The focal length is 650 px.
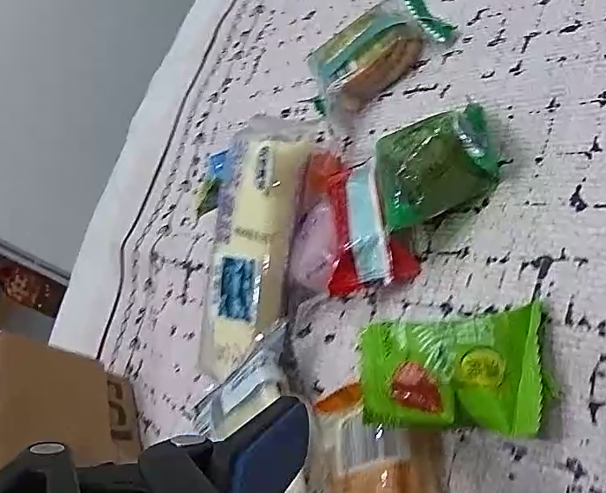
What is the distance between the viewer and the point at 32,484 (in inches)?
3.32

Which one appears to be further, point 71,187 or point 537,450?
point 71,187

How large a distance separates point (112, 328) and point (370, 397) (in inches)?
12.79

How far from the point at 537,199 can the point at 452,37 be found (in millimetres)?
113

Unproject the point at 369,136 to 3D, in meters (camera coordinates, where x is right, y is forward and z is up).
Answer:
(0.030, 0.299, 0.051)

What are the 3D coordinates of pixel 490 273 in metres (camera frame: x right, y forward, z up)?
(0.060, 0.203, -0.009)

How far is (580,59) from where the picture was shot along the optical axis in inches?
8.19

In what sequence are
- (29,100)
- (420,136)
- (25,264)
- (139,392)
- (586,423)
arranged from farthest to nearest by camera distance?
1. (25,264)
2. (29,100)
3. (139,392)
4. (420,136)
5. (586,423)

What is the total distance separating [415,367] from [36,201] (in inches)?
54.31

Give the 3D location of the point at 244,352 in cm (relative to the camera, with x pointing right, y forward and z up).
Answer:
(-2.6, 27.8, -4.5)

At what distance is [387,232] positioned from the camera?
23.2cm

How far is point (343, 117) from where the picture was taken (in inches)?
12.09

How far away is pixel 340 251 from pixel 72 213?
1324 mm

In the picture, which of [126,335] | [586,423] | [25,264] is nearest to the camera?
[586,423]

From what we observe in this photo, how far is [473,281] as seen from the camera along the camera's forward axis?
208 millimetres

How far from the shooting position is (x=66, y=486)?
0.263 feet

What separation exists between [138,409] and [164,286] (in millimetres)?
78

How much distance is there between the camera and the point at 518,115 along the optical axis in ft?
0.733

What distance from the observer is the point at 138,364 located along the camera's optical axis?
1.345 ft

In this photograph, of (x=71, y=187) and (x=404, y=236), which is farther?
(x=71, y=187)

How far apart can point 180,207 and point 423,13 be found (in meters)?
0.213

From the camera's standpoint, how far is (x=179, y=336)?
37.3 centimetres

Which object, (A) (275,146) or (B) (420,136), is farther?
(A) (275,146)
